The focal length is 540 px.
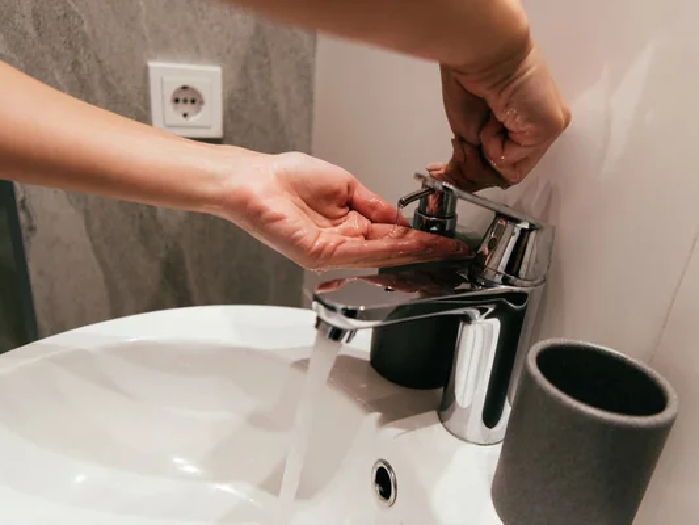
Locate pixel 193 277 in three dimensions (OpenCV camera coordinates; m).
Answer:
(-0.24, 0.02, 0.84)

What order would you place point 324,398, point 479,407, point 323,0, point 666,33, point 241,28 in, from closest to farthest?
point 323,0 → point 666,33 → point 479,407 → point 324,398 → point 241,28

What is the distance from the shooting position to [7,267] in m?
0.75

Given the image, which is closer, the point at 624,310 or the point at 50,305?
the point at 624,310

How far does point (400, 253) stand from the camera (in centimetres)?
43

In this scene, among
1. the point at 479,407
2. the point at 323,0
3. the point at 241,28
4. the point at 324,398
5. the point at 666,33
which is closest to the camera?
the point at 323,0

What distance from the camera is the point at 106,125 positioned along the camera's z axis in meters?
0.44

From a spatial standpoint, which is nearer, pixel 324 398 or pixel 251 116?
pixel 324 398

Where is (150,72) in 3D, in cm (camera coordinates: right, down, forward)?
(-26, -24, 70)

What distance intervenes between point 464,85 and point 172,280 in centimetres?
58

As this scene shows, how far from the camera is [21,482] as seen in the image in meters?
0.47

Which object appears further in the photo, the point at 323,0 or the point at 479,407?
the point at 479,407

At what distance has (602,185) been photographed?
38 cm

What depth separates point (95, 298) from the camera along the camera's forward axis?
0.78 m

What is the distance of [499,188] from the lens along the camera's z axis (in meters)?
0.48

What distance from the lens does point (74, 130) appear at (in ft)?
1.38

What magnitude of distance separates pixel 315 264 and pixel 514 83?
200 mm

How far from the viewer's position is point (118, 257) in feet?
2.55

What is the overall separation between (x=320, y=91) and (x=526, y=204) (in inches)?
17.7

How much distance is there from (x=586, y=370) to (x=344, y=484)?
23 cm

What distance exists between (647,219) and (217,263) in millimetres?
643

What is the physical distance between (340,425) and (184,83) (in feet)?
1.63

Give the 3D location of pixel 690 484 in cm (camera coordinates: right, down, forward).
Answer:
(21, 14, 34)
